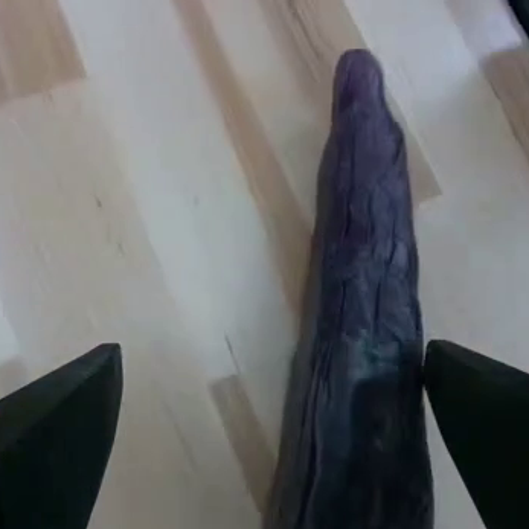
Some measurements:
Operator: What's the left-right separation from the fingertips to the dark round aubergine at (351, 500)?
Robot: 1.4 cm right.
